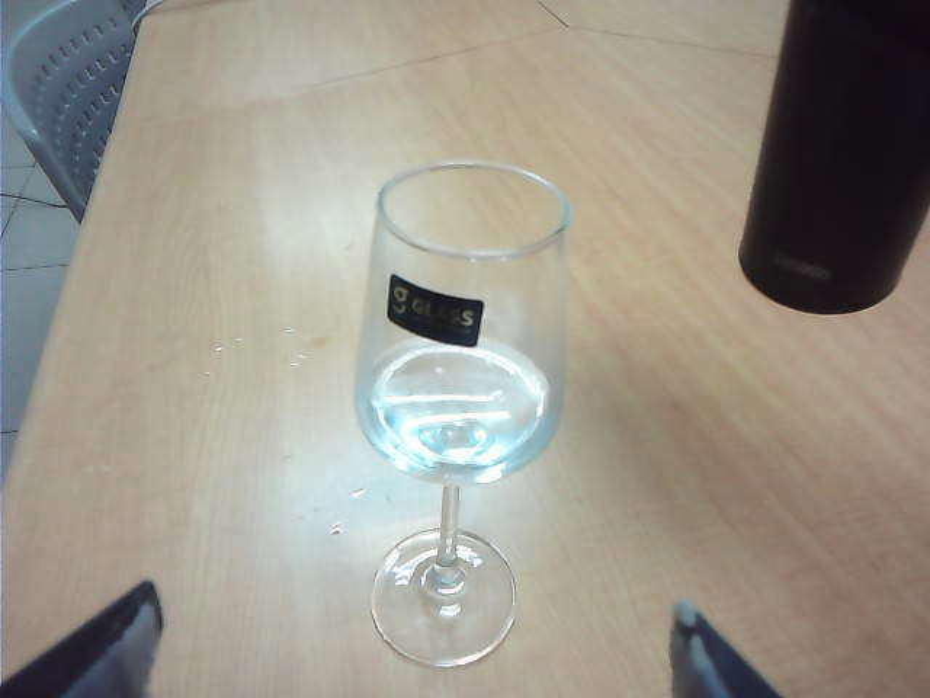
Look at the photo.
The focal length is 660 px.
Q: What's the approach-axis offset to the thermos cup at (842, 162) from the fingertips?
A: 6.0 inches
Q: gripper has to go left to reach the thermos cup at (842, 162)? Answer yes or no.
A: no
